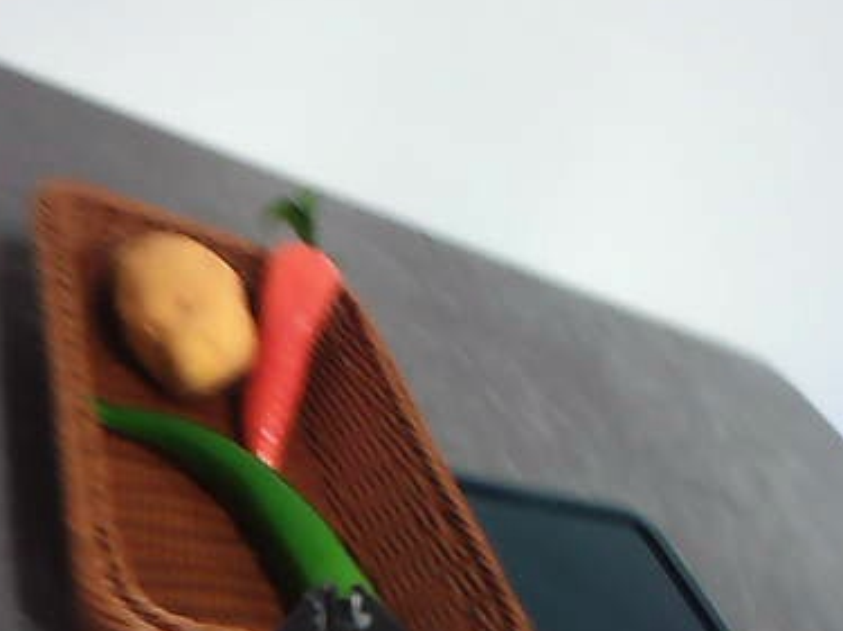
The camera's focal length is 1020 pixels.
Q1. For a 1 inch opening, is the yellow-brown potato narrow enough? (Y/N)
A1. N

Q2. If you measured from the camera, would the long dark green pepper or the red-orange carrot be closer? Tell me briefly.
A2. The long dark green pepper, I think.

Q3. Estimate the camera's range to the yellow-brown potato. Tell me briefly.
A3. Roughly 18.6 inches.

